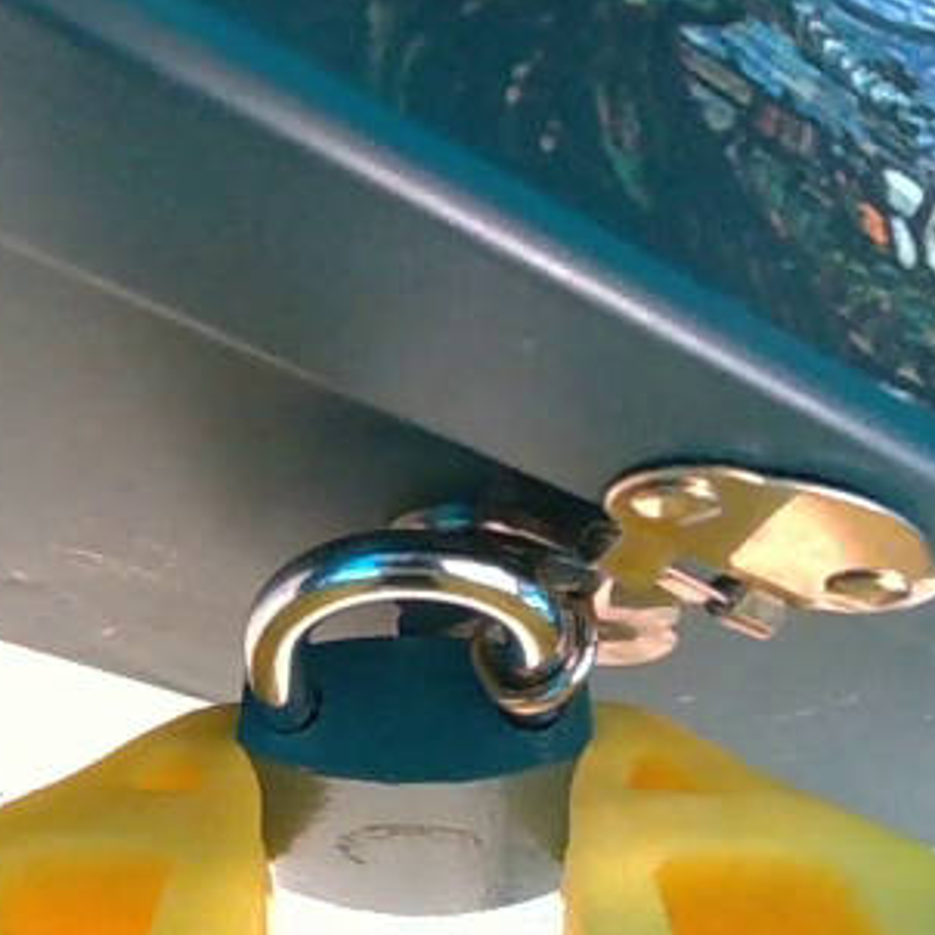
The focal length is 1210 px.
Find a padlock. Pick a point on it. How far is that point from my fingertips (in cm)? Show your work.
Where the fingertips would meet: at (415, 784), depth: about 9.3 cm
Padlock: at (416, 753), depth: about 7.9 cm
Ahead = object depth - fingertip depth = 7.9 - 9.3 = -1.4 cm
Right of the fingertips: about 0.0 cm
Down from the fingertips: about -0.7 cm
Straight-line distance = sqrt(ahead^2 + right^2 + down^2) = sqrt((-1.4)^2 + 0.0^2 + (-0.7)^2) = 1.6 cm
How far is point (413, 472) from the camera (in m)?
0.08
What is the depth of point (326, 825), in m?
0.08
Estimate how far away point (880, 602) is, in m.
0.07
